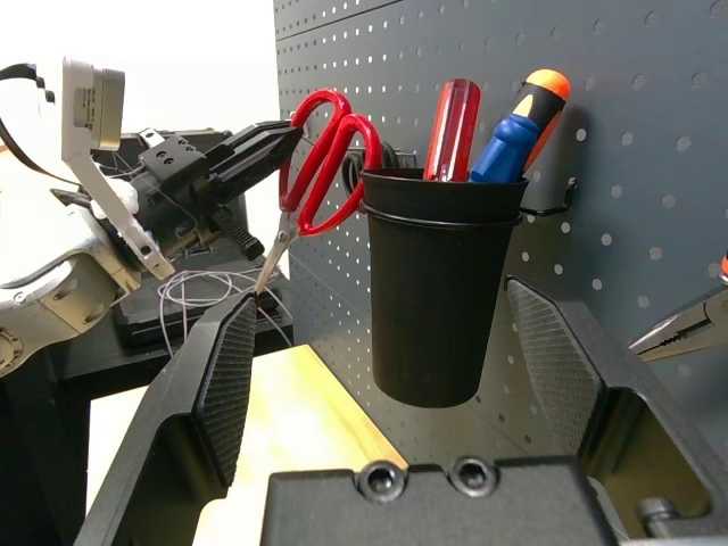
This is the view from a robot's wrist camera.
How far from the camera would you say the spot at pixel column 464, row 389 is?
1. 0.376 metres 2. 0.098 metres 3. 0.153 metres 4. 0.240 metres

4. 0.240 metres

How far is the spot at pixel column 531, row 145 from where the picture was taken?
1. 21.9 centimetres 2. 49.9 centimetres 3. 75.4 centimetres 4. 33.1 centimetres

1. 21.9 centimetres

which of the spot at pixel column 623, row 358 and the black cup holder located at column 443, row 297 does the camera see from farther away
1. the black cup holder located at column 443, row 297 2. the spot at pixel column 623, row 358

1. the black cup holder located at column 443, row 297

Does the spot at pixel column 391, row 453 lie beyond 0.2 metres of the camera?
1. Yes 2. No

1. Yes

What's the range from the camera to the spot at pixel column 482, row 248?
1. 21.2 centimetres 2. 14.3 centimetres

1. 21.2 centimetres

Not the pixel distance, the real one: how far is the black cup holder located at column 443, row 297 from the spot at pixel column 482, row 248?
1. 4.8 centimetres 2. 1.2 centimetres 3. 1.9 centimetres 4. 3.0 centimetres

4. 3.0 centimetres

